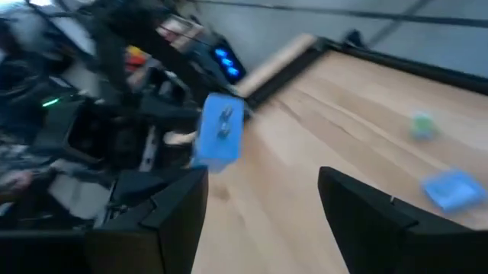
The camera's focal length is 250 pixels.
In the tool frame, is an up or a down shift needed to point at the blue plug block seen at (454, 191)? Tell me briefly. Go down.
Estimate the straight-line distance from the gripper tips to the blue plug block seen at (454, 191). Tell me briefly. Distance is 360 mm.
